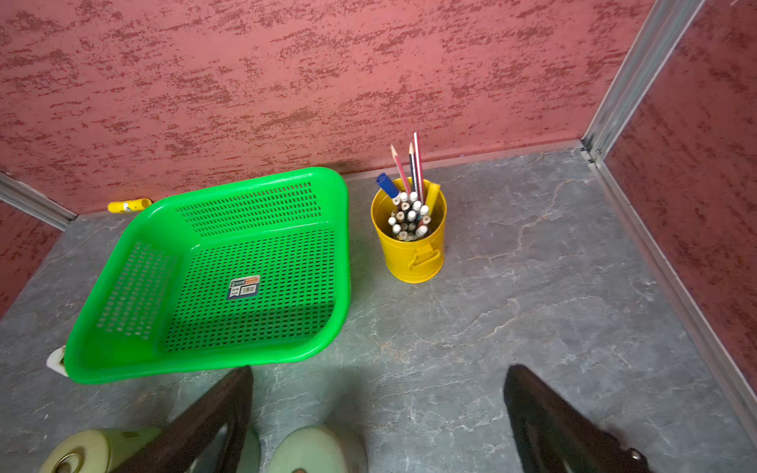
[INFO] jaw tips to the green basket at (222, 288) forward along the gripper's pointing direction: 30.0 cm.
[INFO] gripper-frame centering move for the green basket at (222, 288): 26.1 cm left and 19.4 cm down.
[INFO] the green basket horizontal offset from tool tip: 26.1 cm left.
